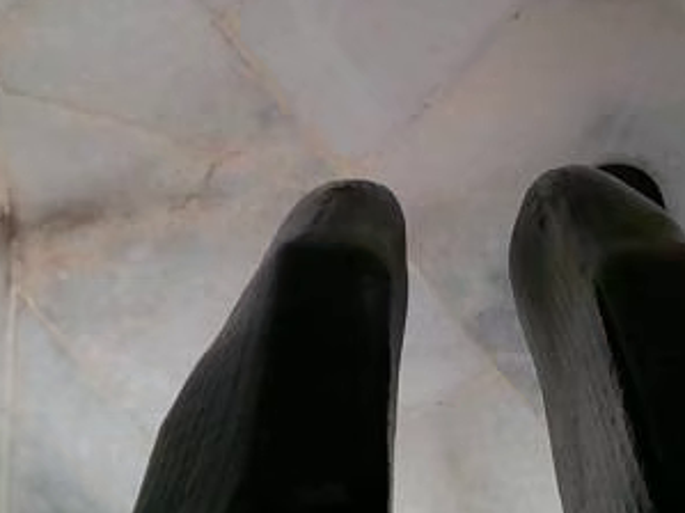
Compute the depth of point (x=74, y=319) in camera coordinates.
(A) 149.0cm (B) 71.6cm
(B)

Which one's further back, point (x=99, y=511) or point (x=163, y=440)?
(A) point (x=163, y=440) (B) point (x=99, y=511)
(B)

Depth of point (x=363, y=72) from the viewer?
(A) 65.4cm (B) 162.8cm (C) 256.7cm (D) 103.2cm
(A)

